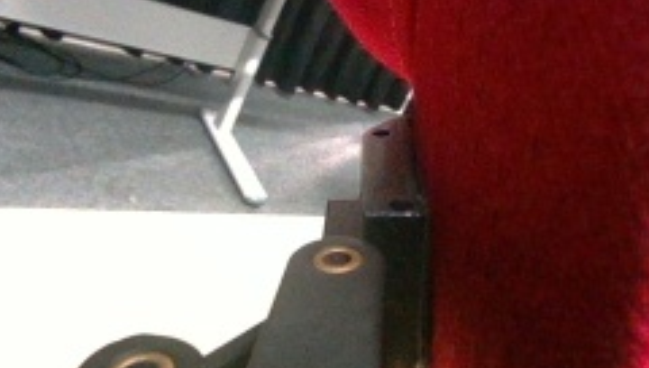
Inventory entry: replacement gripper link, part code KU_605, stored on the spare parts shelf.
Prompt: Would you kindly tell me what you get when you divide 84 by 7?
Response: It is 12

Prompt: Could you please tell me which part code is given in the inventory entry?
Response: The part code given is KU_605.

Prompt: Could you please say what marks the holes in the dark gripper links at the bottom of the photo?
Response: Brass-coloured rings

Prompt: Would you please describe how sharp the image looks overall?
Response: The image looks rather soft and grainy, with little fine detail.

Prompt: For this image, determine the depth of the spot at pixel (150, 44). I need it in mm.
Response: 1654 millimeters.

Prompt: how about the red cloth @ (577, 136), is it farther than 80 millimeters from the camera
Response: No.

Prompt: How far is the red cloth @ (577, 136) to the spot at pixel (47, 66) (mm)?
Response: 2017 millimeters.

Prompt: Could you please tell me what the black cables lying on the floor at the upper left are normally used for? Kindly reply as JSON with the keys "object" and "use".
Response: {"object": "cables", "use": "carrying electrical power or signals"}

